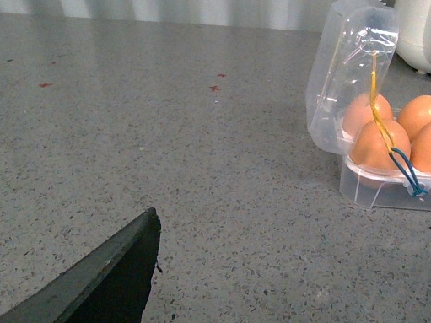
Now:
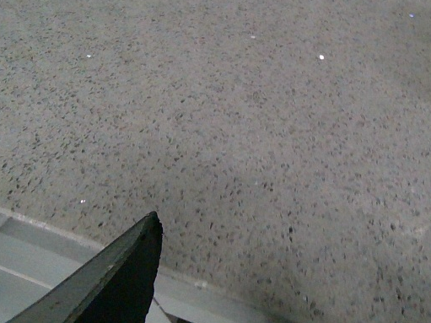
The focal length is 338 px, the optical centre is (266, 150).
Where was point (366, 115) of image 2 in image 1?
[241, 200]
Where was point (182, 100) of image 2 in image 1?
[71, 216]
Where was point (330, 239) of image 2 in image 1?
[210, 316]
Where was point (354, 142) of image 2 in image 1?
[231, 225]
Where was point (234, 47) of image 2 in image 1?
[124, 160]
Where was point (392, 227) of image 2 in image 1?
[265, 292]
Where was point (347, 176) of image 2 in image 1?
[225, 256]
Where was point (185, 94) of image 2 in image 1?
[74, 210]
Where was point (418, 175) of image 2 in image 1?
[286, 242]
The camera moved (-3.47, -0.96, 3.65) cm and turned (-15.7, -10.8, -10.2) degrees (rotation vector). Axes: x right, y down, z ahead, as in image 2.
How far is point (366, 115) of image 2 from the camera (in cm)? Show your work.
Match in image 1: (241, 200)
Lens distortion: small
Without the rotation = (241, 200) rotated by (15.7, 10.8, 10.2) degrees = (305, 108)
Shift in x = 305 - 366 = -61 px
Pixels from centre = 305 - 266 = 39 px
Depth = (focal length * move right - pixels from centre * move ahead) / shift = (338 * (-3.47) - 39 * 3.65) / (-61) = (-1172.86 - 142.35) / (-61) = -1315.21 / (-61) = 21.6 cm
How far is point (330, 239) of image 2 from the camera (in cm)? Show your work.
Match in image 1: (210, 316)
Lens distortion: small
Without the rotation = (210, 316) rotated by (15.7, 10.8, 10.2) degrees = (258, 205)
Shift in x = 258 - 330 = -72 px
Pixels from centre = 258 - 266 = -8 px
Depth = (focal length * move right - pixels from centre * move ahead) / shift = (338 * (-3.47) - (-8) * 3.65) / (-72) = (-1172.86 - (-29.2)) / (-72) = -1143.66 / (-72) = 15.9 cm
